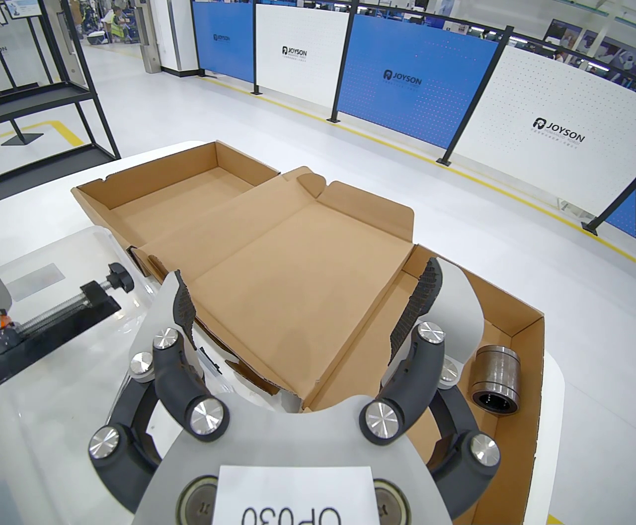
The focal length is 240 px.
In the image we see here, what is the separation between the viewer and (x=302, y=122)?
273.6 cm

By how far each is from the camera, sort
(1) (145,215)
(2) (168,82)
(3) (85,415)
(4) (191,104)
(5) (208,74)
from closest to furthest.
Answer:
(3) (85,415) → (1) (145,215) → (4) (191,104) → (2) (168,82) → (5) (208,74)

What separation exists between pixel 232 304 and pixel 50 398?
0.725 ft

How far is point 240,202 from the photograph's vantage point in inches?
16.55

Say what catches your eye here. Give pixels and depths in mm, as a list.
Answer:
- steel bearing [497, 380]: 272 mm

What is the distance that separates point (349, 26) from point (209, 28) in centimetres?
226.4

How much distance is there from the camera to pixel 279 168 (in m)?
2.02

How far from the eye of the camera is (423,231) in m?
1.63

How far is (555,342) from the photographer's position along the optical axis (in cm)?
115.2

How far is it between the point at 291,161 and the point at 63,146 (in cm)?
202.7

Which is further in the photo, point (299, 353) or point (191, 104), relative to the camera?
point (191, 104)

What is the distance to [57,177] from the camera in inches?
45.94

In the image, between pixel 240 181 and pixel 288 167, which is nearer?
pixel 240 181

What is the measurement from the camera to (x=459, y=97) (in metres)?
2.03

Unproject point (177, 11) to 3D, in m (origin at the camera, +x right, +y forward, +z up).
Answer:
(-1.742, 3.195, 3.601)

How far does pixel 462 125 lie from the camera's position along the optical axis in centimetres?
213.0

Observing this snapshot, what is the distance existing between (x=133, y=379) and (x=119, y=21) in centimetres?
634.5

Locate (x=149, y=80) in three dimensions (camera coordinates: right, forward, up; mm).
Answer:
(-2251, 3483, 2721)
